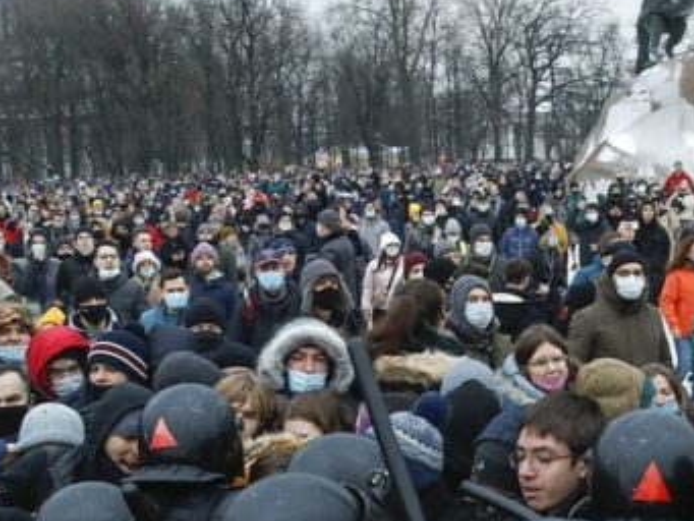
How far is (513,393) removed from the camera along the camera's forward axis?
458 cm

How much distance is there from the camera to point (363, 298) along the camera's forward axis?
984 centimetres

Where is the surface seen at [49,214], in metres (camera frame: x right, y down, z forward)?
(-5.64, -0.88, 20.53)

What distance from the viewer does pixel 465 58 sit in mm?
59778

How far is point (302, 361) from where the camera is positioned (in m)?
4.82

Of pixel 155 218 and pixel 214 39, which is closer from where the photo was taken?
pixel 155 218

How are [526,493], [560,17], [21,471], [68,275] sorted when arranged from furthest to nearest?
[560,17]
[68,275]
[21,471]
[526,493]

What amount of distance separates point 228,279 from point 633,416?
7423 millimetres

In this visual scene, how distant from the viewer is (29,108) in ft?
203

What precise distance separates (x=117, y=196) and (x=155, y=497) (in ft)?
101

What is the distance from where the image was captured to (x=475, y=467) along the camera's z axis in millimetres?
3371

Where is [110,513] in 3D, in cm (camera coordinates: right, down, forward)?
(-61, 66, 276)

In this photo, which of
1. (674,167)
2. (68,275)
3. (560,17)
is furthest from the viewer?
(560,17)

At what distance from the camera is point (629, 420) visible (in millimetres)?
2710

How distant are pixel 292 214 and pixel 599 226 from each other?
4.39 m

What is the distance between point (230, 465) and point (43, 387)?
8.38ft

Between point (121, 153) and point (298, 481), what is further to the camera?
point (121, 153)

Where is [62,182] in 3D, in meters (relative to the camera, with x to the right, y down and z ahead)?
(-14.88, -4.14, 56.37)

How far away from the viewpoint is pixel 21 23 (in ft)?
202

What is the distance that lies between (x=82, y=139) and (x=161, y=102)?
7043mm

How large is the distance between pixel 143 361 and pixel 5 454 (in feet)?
4.38

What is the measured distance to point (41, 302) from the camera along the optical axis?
448 inches

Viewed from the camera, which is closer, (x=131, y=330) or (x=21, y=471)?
(x=21, y=471)
